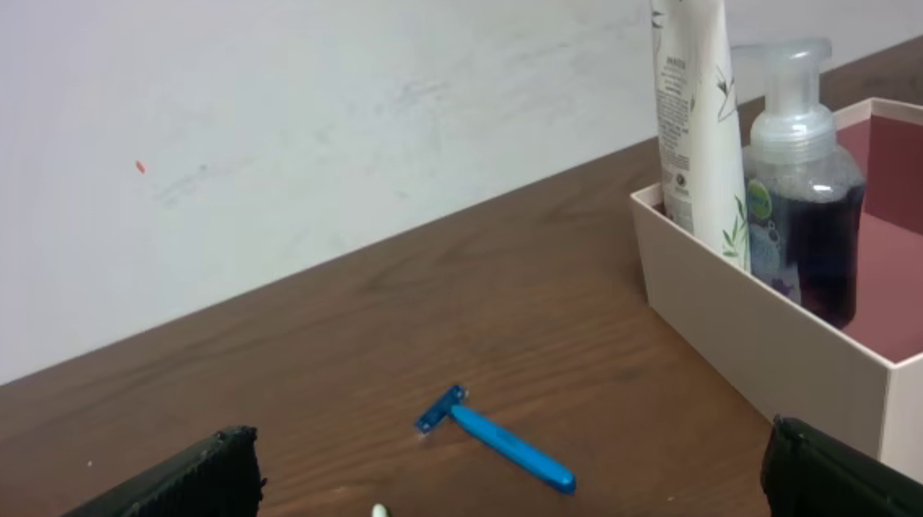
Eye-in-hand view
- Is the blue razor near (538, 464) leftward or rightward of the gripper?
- Right, judging by the image.
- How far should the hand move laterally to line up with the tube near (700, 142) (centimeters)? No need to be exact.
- It's 11 centimeters to the right.
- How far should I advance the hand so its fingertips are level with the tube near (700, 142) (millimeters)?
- It's 220 millimeters.
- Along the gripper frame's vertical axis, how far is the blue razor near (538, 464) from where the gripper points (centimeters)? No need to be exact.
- It's 15 centimeters down in the gripper's frame.
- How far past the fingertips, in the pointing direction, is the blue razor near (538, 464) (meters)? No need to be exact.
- Approximately 0.14 meters.
